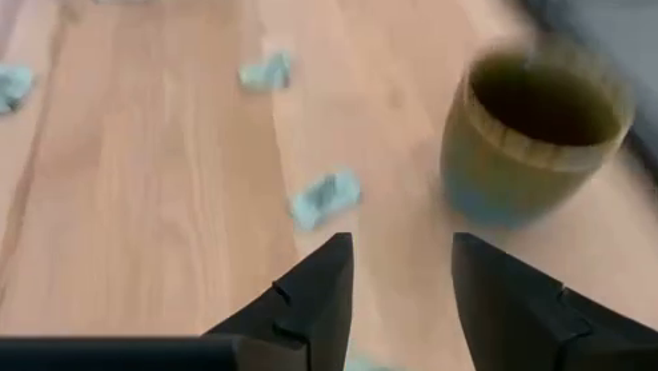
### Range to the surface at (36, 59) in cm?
approx. 41.4 centimeters

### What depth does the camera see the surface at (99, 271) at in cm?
approx. 29.6 centimeters

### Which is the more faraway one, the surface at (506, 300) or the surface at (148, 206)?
the surface at (148, 206)

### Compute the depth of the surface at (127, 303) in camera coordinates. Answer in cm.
approx. 28.4 centimeters

